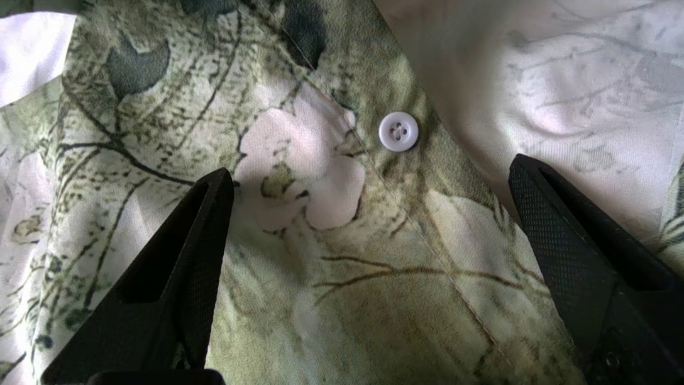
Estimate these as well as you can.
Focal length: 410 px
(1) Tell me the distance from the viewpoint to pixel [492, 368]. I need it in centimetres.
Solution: 10.3 centimetres.
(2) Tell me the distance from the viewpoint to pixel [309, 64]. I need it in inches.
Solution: 5.0 inches.
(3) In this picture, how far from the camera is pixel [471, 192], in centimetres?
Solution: 12.2 centimetres.
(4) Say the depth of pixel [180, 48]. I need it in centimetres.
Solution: 12.9 centimetres.
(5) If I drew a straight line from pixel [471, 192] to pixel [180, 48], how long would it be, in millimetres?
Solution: 103 millimetres.
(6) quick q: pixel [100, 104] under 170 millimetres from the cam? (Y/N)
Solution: Y.
